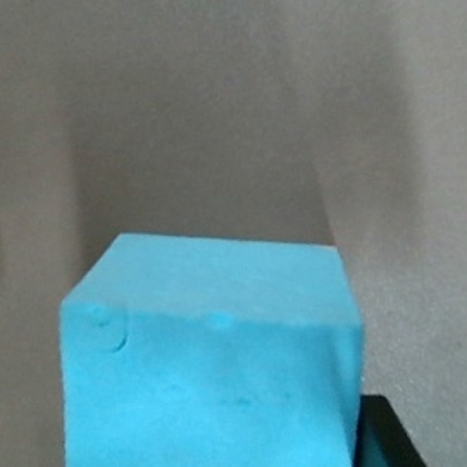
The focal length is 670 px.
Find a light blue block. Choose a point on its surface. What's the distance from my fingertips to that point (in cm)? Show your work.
Where the fingertips would meet: at (156, 428), depth ~ 16.4 cm
Light blue block: at (214, 350), depth ~ 13.3 cm
Ahead = object depth - fingertip depth = 13.3 - 16.4 = -3.1 cm
Right of the fingertips ~ 1.4 cm
Down from the fingertips ~ -2.8 cm
Distance = sqrt(ahead**2 + right**2 + down**2) = sqrt((-3.1)**2 + 1.4**2 + (-2.8)**2) = 4.4 cm
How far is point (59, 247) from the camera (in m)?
0.195
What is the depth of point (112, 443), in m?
0.139
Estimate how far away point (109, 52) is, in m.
0.184
